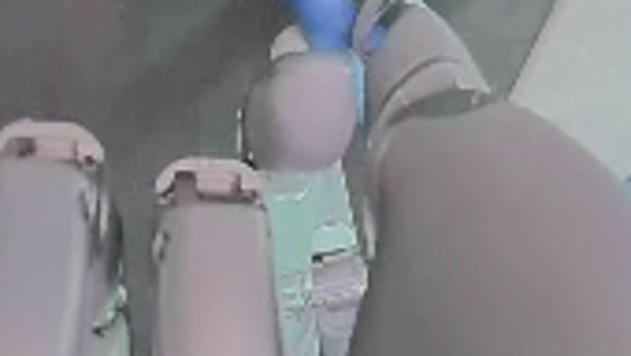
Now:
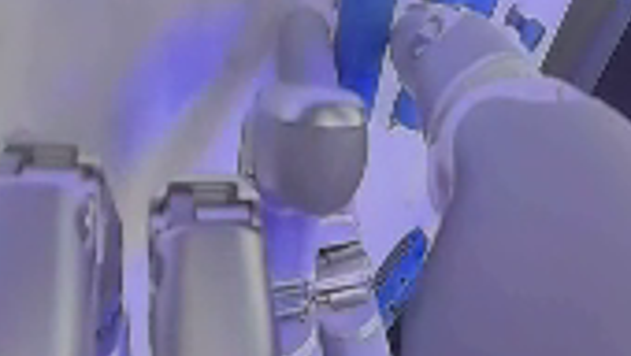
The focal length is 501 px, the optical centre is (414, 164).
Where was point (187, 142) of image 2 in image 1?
out of view
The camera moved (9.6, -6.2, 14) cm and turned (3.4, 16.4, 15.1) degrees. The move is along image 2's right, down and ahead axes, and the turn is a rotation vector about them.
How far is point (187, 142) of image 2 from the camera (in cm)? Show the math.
Same point in image 1: out of view, so can't triangulate
Depth by eye ≈ 12.8 cm
